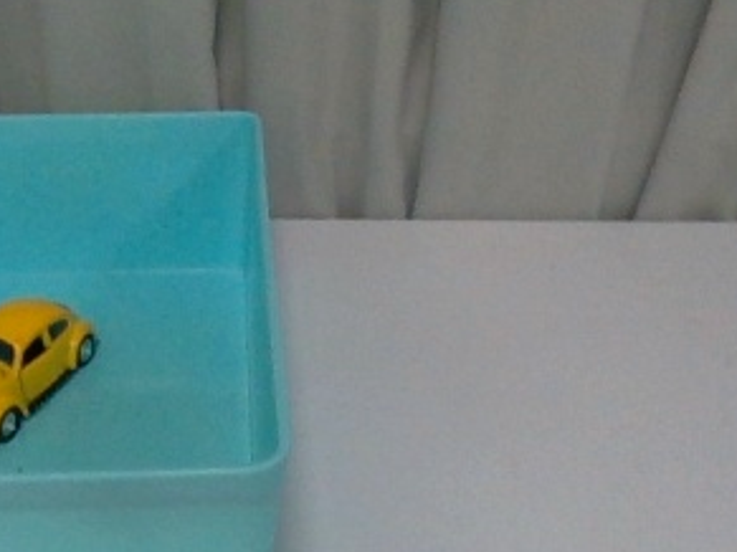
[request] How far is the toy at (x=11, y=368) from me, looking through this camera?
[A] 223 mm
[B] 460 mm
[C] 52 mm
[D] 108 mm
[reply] [B] 460 mm
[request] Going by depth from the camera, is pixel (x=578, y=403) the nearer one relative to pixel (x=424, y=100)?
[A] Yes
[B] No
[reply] [A] Yes
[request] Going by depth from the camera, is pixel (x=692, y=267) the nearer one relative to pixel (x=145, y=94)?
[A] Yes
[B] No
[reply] [B] No
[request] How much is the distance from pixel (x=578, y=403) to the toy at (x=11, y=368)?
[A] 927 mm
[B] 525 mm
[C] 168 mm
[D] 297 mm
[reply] [D] 297 mm
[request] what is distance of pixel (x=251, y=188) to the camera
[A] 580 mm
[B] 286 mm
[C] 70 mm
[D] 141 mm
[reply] [A] 580 mm
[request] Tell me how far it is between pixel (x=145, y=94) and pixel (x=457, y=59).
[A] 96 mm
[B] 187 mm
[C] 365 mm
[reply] [B] 187 mm
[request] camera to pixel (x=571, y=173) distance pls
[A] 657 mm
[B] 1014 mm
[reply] [A] 657 mm
